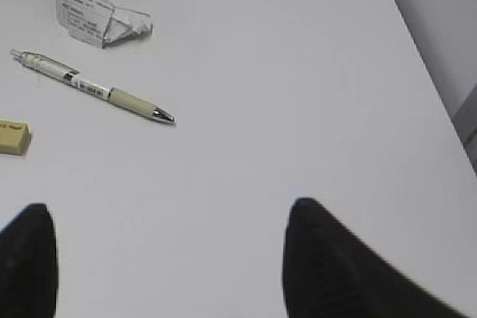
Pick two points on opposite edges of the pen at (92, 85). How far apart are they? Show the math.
Actual size ≈ 14.6 cm
Edges: (12, 51), (174, 121)
Size in the image = √((174 − 12)² + (121 − 51)²) = 176 px
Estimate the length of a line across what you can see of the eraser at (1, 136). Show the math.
Actual size ≈ 2.3 cm
Edges: (0, 151), (4, 121)
Size in the image = √((4 − 0)² + (151 − 121)²) = 30 px
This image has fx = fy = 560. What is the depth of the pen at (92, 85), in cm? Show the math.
Distance from the camera = focal length × actual size ÷ size in the image = 560 × 14.6 ÷ 176 = 46.5 cm
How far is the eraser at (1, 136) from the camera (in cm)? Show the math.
Distance from the camera = focal length × actual size ÷ size in the image = 560 × 2.3 ÷ 30 = 42.9 cm
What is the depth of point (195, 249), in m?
0.365
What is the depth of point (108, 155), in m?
0.406
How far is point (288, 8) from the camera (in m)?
0.516
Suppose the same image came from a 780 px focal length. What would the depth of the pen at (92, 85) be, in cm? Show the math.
Distance from the camera = focal length × actual size ÷ size in the image = 780 × 14.6 ÷ 176 = 64.7 cm
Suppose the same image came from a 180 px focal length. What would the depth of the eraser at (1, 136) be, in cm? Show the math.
Distance from the camera = focal length × actual size ÷ size in the image = 180 × 2.3 ÷ 30 = 13.8 cm
